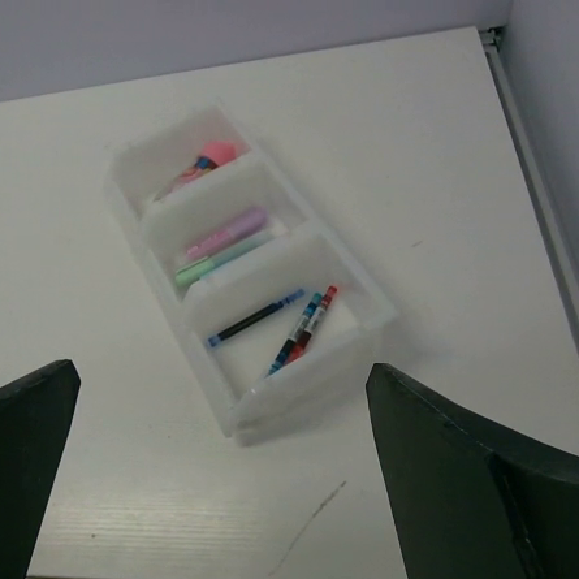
Checking alignment with the white translucent tray at pixel (307, 256): does the arm go left or right? Answer: right
Question for the scene: gripper goes 180 millimetres ahead in its facing direction — is the white translucent tray at pixel (307, 256) still beyond it? Reply YES or NO. Answer: YES
